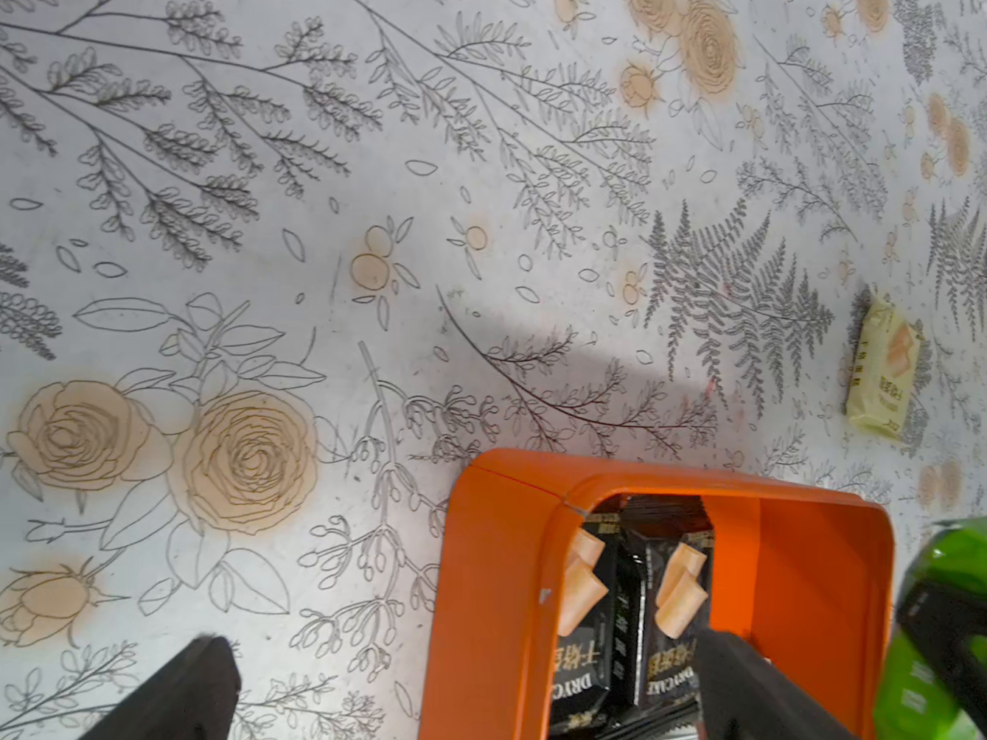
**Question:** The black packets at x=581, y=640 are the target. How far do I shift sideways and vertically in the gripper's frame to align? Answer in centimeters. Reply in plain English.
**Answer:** To line the gripper up with the black packets at x=581, y=640 in its own frame, it should move 4.3 cm to the right and 5.9 cm down.

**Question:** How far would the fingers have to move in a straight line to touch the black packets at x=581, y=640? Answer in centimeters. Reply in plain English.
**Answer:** From the end effector fingertips to the black packets at x=581, y=640 it is 8.6 cm.

